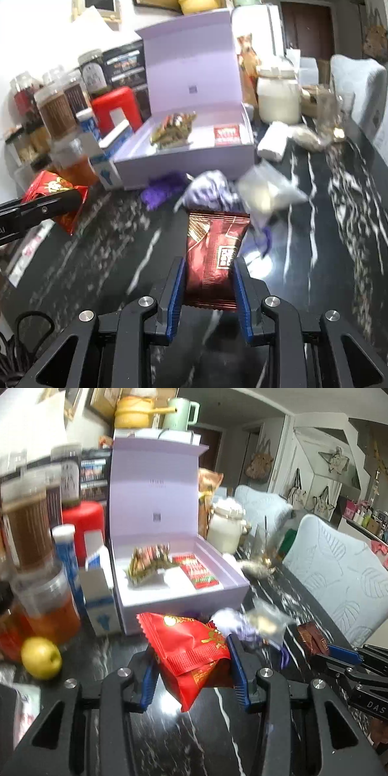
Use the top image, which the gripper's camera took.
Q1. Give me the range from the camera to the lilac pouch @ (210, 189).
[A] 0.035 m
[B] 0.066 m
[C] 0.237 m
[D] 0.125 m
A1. C

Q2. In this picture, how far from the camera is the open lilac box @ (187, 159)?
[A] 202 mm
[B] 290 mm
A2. B

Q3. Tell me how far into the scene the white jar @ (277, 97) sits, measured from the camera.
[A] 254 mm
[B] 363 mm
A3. B

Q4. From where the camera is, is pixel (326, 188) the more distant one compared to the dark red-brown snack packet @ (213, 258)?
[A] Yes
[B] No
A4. A

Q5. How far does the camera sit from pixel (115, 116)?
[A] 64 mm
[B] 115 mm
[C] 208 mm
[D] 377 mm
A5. D

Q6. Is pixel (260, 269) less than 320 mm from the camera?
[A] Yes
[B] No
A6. A

